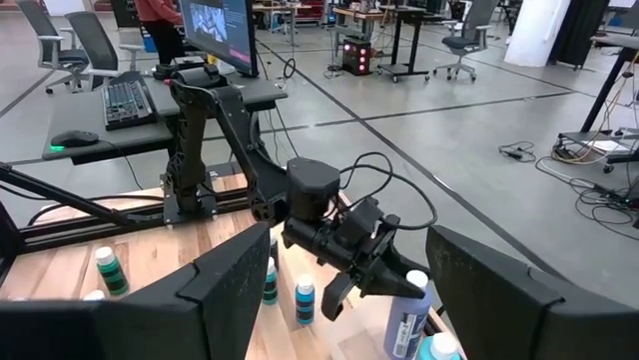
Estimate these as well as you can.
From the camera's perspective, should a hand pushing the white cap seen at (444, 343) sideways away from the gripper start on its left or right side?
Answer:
Left.
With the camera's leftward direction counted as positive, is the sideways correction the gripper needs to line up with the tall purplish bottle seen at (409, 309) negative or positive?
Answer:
Negative.
